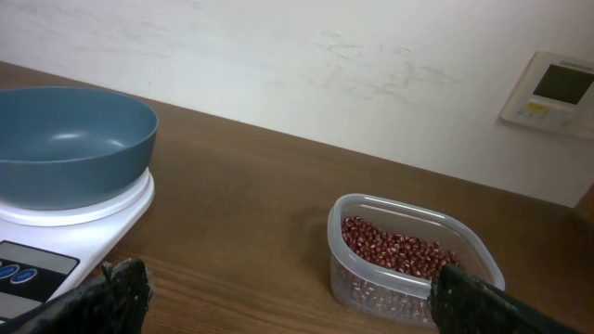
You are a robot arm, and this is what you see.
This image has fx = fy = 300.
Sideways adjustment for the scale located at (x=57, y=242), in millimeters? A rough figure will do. left 207
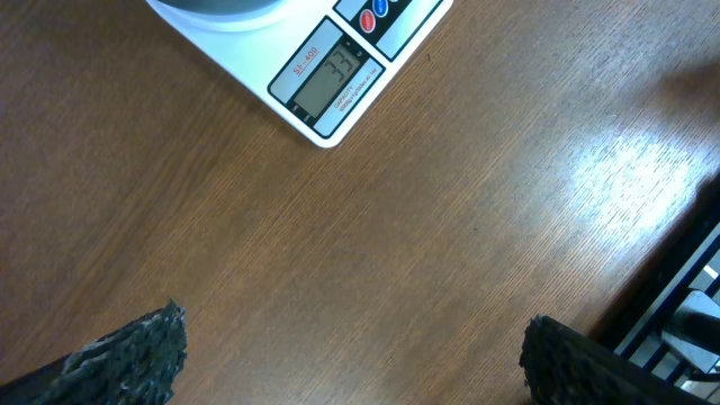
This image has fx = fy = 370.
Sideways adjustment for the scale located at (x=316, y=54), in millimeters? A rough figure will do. left 31
